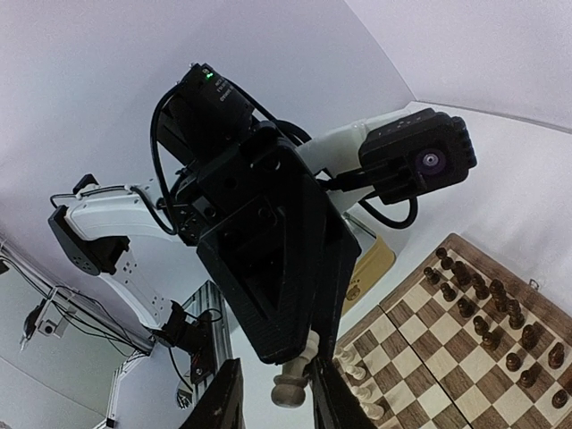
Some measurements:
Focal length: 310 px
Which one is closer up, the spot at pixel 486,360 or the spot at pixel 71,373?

The spot at pixel 486,360.

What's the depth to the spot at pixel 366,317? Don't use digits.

Thirty-nine centimetres.

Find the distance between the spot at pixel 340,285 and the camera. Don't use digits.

Thirteen centimetres.

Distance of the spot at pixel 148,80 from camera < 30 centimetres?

No.

